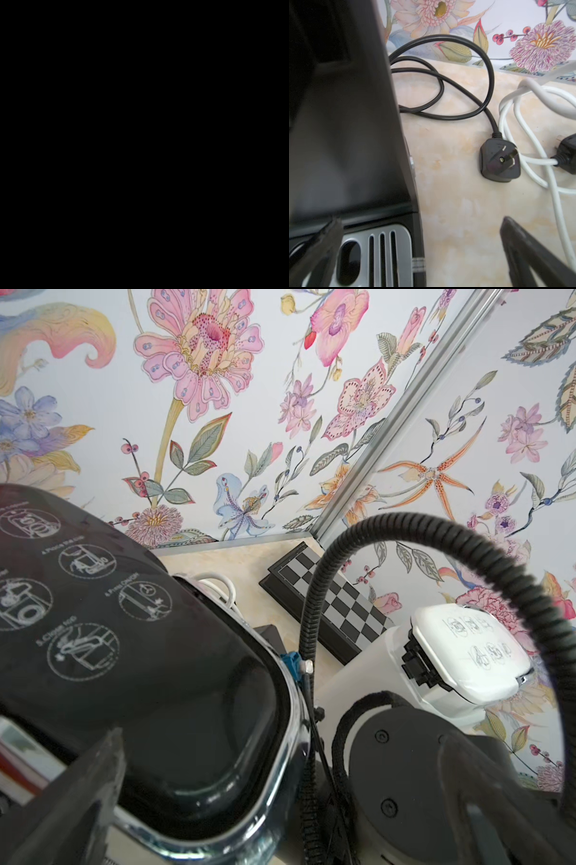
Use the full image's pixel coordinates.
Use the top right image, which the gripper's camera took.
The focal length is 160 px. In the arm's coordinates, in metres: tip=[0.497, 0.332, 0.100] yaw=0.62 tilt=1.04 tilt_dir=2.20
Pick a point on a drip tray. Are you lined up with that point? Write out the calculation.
Drip tray: pixel (381, 248)
Going straight down, the gripper lands at: (423, 237)
Gap right in the image: about -0.034 m
Gap up in the image: about -0.009 m
Image right, in the arm's axes = (cos(yaw), sin(yaw)) = (cos(0.62), sin(0.62)) = (0.814, 0.581)
Image up, in the arm's axes = (-sin(yaw), cos(yaw)) = (-0.581, 0.814)
Move = gap right * image right + gap up * image up = -0.034 * (0.814, 0.581) + (-0.009) * (-0.581, 0.814) = (-0.022, -0.027) m
Target = tip + move = (0.497, 0.332) + (-0.022, -0.027) = (0.475, 0.305) m
Length of the move = sqrt((-0.022)^2 + (-0.027)^2) = 0.035 m
Lined up (within 0.02 m)? 0.035 >= 0.02, so no
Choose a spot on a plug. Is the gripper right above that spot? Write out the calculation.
Plug: pixel (499, 161)
Going straight down, the gripper lands at: (423, 237)
Gap right in the image: about 0.085 m
Gap up in the image: about 0.069 m
Image right, in the arm's axes = (cos(yaw), sin(yaw)) = (cos(0.62), sin(0.62)) = (0.814, 0.581)
Image up, in the arm's axes = (-sin(yaw), cos(yaw)) = (-0.581, 0.814)
Move = gap right * image right + gap up * image up = 0.085 * (0.814, 0.581) + 0.069 * (-0.581, 0.814) = (0.029, 0.106) m
Target = tip + move = (0.497, 0.332) + (0.029, 0.106) = (0.526, 0.438) m
Length of the move = sqrt(0.029^2 + 0.106^2) = 0.110 m
Lined up (within 0.02 m)? 0.110 >= 0.02, so no
